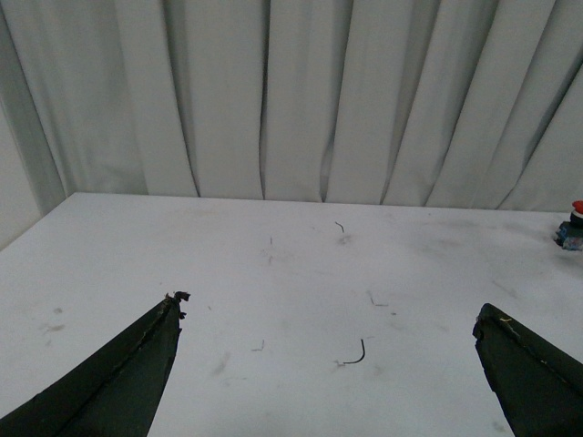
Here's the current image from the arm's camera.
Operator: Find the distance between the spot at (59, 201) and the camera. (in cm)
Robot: 66.6 centimetres
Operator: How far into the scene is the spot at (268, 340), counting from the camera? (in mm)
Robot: 414 millimetres
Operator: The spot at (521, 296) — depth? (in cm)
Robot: 49.7 centimetres
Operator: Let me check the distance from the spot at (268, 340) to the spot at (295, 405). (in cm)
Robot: 8.5 centimetres
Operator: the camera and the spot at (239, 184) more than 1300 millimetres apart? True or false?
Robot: false
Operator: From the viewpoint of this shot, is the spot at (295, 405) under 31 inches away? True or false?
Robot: true
